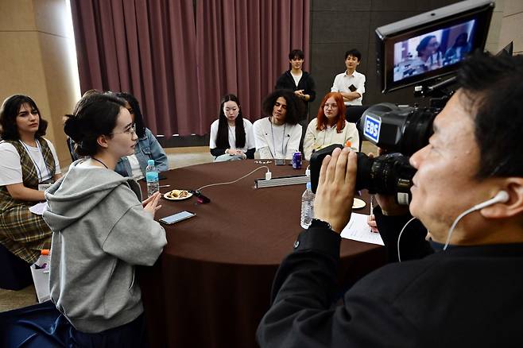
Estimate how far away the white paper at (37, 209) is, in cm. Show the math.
Edges: (28, 208), (45, 208)
Actual size ≈ 9.7 cm
Apparent size = 45 - 28 = 17 px
Focal length ≈ 340 px
Distance = focal length · actual size / apparent size = 340 · 9.7 / 17 = 194.0 cm
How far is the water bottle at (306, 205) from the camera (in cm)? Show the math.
Edges: (308, 181), (306, 228)
Actual size ≈ 20.7 cm
Apparent size = √((308 - 306)² + (228 - 181)²) = 47 px
Distance = focal length · actual size / apparent size = 340 · 20.7 / 47 = 149.7 cm
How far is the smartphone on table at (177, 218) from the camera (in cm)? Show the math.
Edges: (161, 223), (192, 212)
Actual size ≈ 14.3 cm
Apparent size = √((192 - 161)² + (223 - 212)²) = 33 px
Distance = focal length · actual size / apparent size = 340 · 14.3 / 33 = 147.3 cm
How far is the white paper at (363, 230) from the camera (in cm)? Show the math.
Edges: (340, 234), (383, 243)
Actual size ≈ 17.4 cm
Apparent size = √((383 - 340)² + (243 - 234)²) = 44 px
Distance = focal length · actual size / apparent size = 340 · 17.4 / 44 = 134.5 cm
